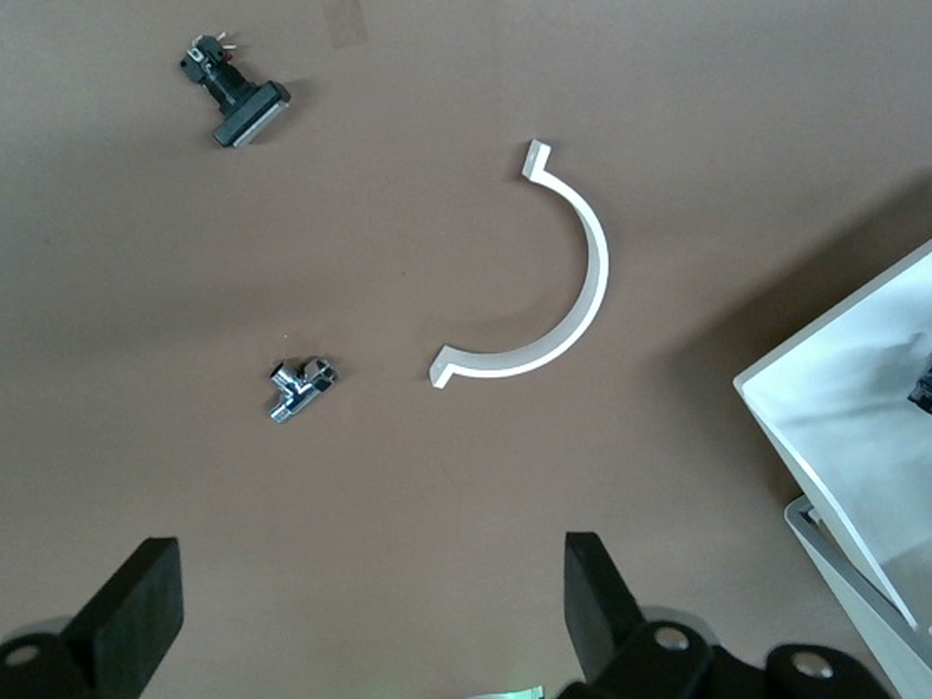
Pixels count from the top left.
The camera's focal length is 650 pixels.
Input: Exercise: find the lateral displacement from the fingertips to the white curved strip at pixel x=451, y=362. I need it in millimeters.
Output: Right: 36 millimeters.
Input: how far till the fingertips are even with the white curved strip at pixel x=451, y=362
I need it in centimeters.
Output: 32.9 centimeters.
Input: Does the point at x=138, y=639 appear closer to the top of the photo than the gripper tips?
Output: No.
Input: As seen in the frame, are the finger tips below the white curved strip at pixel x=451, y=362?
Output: Yes.
